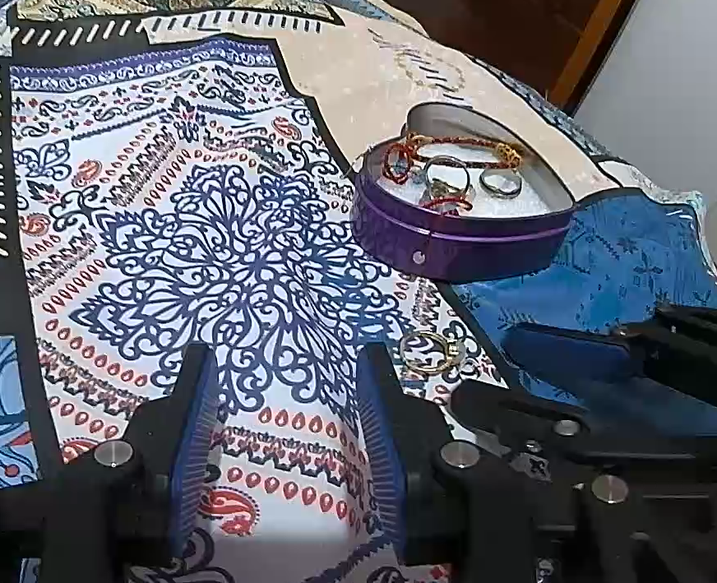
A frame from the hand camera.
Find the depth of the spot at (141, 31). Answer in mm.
Around 246 mm
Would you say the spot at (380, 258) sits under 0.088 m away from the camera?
No
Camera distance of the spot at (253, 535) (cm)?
Around 11.5 cm
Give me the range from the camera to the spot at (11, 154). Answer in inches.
Around 7.4 in
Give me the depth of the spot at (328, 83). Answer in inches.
Around 11.4 in
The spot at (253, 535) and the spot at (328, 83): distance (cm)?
Around 25.7 cm
